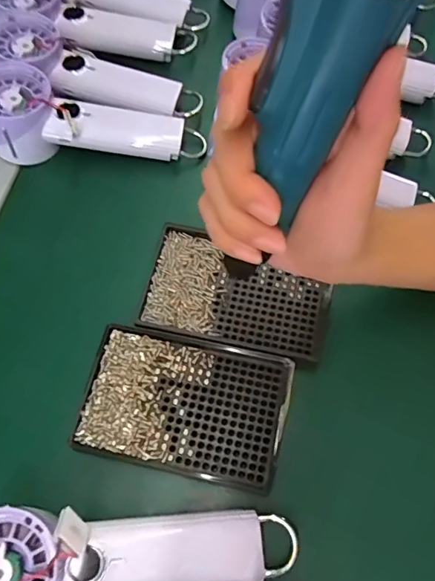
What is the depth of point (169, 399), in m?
0.312
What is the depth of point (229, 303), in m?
0.348
